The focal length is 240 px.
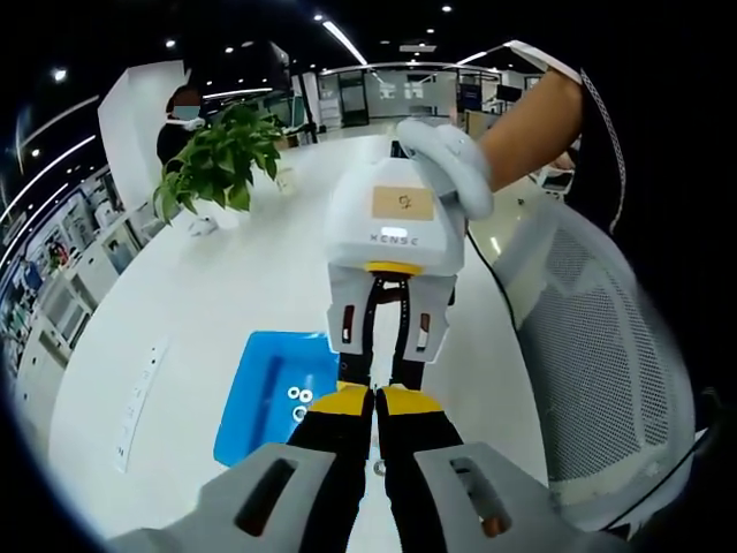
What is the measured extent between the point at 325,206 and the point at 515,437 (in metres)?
0.64

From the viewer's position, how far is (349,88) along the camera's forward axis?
4808 mm

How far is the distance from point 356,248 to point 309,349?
21.1cm

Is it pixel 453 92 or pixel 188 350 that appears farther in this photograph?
pixel 453 92

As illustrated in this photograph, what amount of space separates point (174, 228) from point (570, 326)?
3.985ft

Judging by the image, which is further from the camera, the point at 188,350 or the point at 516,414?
the point at 188,350

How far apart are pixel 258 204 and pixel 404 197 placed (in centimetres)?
77.0

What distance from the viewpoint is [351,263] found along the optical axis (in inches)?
4.35

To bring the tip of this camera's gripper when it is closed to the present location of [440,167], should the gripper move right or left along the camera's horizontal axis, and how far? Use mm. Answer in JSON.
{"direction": "right", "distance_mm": 28}

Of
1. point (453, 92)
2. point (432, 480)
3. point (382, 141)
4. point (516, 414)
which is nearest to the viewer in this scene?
point (432, 480)

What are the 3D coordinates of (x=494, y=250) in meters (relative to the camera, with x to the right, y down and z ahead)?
(0.891, -0.201, 1.632)

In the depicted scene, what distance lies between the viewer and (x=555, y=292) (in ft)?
0.93

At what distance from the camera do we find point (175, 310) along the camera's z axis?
38.3 cm

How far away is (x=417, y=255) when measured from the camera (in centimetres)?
9.8

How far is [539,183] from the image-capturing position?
5.262 feet

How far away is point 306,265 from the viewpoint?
1.451ft

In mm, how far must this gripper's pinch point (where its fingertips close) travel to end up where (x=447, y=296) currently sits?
77

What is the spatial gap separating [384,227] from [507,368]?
0.26 m

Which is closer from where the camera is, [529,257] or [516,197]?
[529,257]

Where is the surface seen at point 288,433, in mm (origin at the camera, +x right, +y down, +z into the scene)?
(-94, 171, 216)

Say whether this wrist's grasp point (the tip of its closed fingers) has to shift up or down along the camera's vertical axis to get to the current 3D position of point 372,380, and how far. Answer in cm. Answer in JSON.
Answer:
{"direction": "down", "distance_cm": 6.1}

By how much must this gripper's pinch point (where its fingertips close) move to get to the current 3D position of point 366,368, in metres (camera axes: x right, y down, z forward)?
(-0.008, 0.005, 0.048)

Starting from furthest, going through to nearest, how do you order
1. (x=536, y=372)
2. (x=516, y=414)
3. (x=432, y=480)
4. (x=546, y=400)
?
(x=536, y=372) > (x=546, y=400) > (x=516, y=414) > (x=432, y=480)

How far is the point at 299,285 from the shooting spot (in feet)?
1.32

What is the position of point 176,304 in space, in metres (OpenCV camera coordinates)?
(-0.422, 0.058, 0.394)

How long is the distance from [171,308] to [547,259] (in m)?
0.71

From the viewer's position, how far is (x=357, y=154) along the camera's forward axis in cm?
105.8
